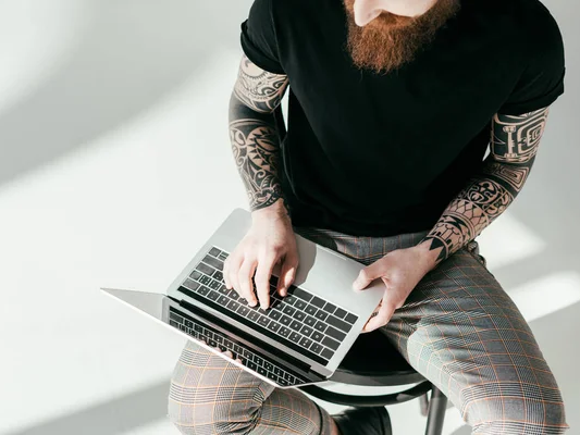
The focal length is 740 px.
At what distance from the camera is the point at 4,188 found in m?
2.37

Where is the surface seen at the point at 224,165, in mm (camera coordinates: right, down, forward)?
(-213, -169, 2427)

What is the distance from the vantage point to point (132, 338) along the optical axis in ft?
6.64

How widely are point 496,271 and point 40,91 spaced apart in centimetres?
166

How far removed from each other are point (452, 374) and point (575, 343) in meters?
0.87

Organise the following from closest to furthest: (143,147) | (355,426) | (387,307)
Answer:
(387,307)
(355,426)
(143,147)

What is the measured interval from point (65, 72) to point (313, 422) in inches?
66.8

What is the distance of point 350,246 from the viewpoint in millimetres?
1511

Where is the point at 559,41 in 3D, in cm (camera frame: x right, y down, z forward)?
(47, -31, 131)

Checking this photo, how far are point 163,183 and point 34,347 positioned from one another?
26.1 inches

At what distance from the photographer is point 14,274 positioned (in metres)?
2.15

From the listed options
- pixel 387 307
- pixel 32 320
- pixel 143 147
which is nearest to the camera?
pixel 387 307

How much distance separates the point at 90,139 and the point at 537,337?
1.54 metres

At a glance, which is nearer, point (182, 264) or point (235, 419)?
point (235, 419)

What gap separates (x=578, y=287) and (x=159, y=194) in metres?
1.28

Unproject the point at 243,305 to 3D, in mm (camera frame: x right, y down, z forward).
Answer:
(-88, 164, 1396)

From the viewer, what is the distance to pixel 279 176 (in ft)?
5.23

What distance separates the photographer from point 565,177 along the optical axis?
2.30 meters

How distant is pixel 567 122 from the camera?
7.53 feet

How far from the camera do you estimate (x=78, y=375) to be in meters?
1.95

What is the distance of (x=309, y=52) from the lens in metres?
1.38

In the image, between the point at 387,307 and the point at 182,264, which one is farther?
the point at 182,264

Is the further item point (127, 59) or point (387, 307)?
point (127, 59)
